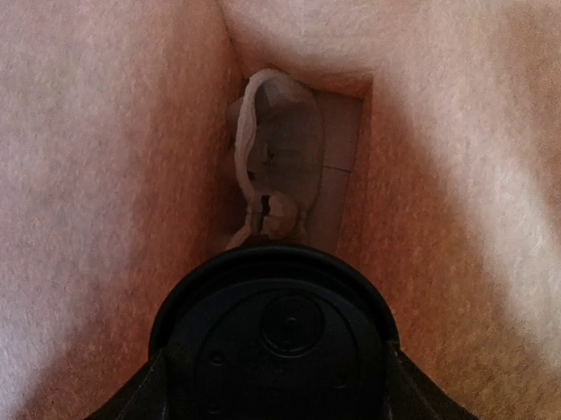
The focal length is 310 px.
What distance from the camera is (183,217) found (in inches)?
6.28

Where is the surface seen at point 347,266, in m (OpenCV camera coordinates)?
(0.021, 0.018, 0.094)

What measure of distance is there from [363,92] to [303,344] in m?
0.235

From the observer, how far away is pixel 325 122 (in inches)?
10.93

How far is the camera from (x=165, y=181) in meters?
0.133

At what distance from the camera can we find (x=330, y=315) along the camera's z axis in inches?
3.35

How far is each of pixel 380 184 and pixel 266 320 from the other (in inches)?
5.86

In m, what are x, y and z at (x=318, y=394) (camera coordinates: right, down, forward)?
(0.012, 0.055, 0.082)

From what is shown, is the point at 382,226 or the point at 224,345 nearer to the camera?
the point at 224,345

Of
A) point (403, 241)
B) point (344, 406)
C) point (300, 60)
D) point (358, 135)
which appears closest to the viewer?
point (344, 406)

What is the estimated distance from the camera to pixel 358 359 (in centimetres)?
8.3

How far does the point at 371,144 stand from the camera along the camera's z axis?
0.232m

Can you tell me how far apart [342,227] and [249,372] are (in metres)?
0.211

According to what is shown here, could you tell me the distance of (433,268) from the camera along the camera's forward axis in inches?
4.99

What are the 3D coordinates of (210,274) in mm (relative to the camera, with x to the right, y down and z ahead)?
(-21, 20, 92)

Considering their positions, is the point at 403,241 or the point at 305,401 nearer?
the point at 305,401

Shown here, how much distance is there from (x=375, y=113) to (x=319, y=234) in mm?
118

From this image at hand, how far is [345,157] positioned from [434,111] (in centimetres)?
14.2

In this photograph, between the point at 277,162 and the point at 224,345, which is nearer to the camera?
the point at 224,345

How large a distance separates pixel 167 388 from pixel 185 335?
17mm

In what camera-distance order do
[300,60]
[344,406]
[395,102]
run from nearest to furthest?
1. [344,406]
2. [395,102]
3. [300,60]

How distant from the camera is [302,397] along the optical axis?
0.268 feet

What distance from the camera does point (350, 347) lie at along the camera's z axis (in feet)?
0.276
